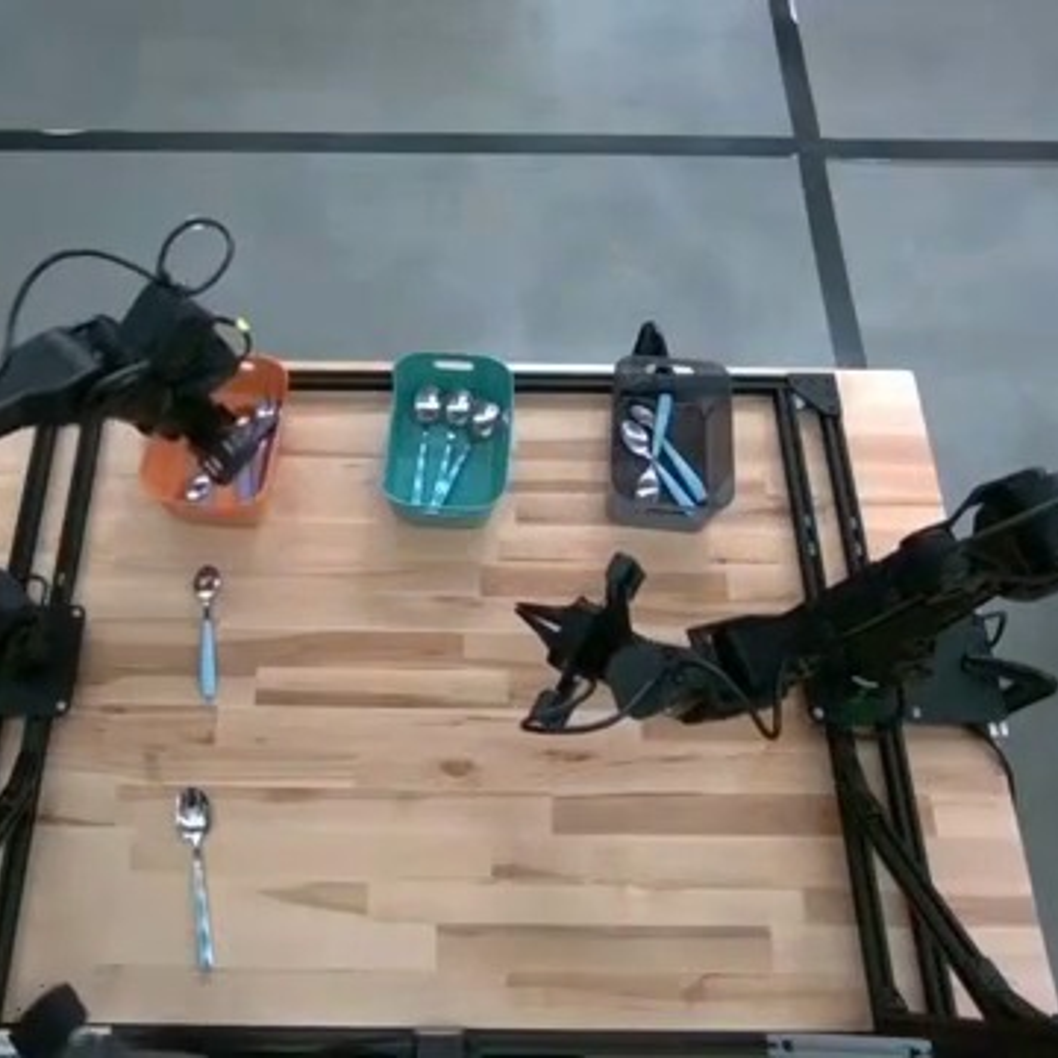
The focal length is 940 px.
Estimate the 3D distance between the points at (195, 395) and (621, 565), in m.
0.440
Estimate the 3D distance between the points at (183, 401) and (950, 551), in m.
0.669
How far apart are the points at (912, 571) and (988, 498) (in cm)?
8.6
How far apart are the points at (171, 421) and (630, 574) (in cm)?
46.4
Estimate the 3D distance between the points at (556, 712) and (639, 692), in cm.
12.1
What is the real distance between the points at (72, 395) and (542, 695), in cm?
49.3
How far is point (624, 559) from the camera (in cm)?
88.7
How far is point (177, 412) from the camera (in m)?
0.903
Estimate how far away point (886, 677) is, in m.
0.907
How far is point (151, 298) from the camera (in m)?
0.812
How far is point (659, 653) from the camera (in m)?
0.771
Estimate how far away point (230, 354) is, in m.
0.909
